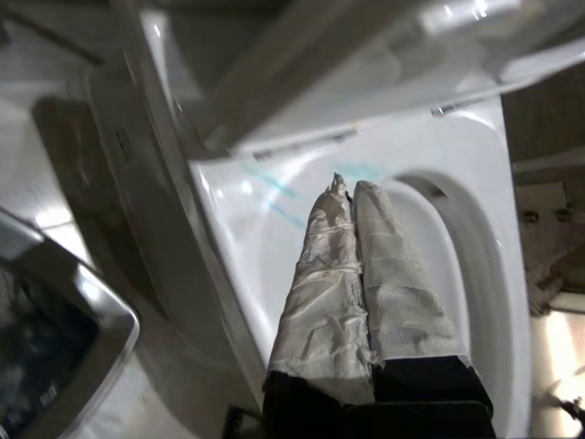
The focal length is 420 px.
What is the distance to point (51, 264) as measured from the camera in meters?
0.351

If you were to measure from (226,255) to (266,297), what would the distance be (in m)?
0.045

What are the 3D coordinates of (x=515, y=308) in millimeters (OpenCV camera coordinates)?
(283, 112, 515)

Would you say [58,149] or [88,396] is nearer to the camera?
[88,396]

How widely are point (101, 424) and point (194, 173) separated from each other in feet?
1.679

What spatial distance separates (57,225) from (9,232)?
29.6 centimetres

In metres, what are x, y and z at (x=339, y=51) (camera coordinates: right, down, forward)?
(0.019, -0.069, 0.172)

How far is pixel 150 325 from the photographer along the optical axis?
66.8 centimetres

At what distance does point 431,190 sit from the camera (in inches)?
19.25

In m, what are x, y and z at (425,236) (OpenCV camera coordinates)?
(0.175, 0.023, 0.545)

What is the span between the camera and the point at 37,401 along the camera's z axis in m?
0.357

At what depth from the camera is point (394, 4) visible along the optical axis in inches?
5.73

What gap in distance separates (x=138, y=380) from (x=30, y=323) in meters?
0.290

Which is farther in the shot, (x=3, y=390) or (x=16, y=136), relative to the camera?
(x=16, y=136)

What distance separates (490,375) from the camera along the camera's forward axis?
52.6 centimetres

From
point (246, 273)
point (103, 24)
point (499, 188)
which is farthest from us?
point (103, 24)

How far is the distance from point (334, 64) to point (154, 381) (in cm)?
63.0

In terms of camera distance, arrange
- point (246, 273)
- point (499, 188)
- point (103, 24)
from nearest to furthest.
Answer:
1. point (246, 273)
2. point (499, 188)
3. point (103, 24)

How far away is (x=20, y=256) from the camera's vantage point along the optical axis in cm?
34.0

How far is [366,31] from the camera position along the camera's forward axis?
15.9 cm

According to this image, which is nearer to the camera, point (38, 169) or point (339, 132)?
point (339, 132)

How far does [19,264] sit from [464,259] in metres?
0.485

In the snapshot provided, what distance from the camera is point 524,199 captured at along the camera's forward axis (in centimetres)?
79.8
